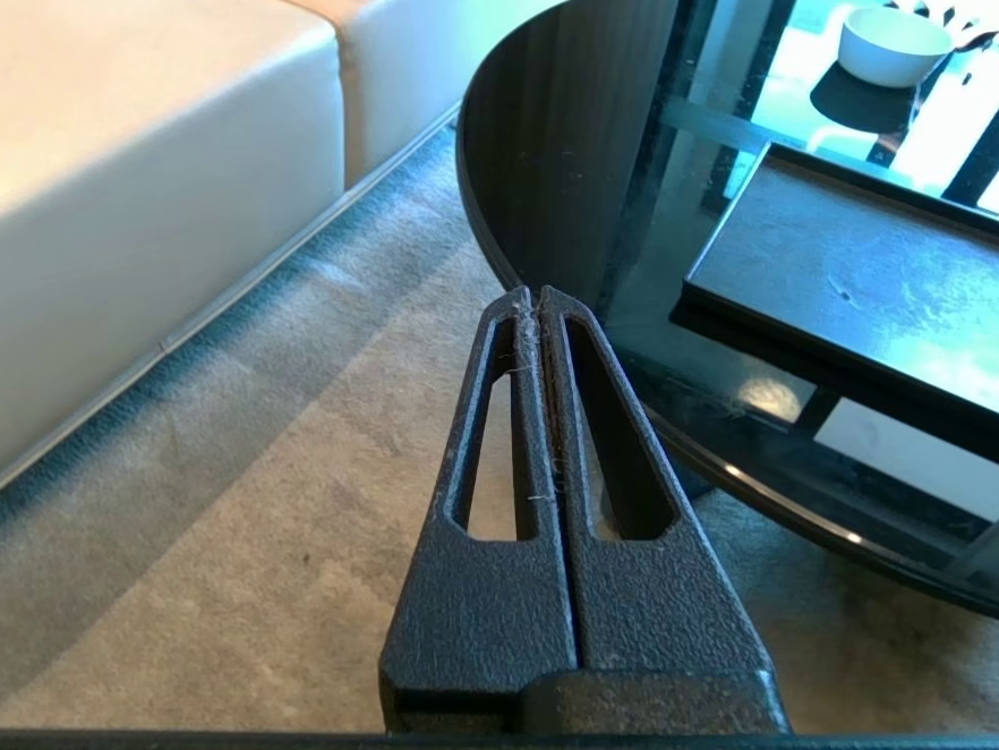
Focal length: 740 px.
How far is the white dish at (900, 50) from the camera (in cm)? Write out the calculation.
Physical size ≈ 10.3 cm
Edge pixels: (842, 35), (938, 61)
Apparent size = √((938 - 842)² + (61 - 35)²) = 99 px
Distance = focal length · physical size / apparent size = 740 · 10.3 / 99 = 77.0 cm
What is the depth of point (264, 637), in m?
0.812
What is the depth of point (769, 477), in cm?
45.2
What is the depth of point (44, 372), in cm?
74.7
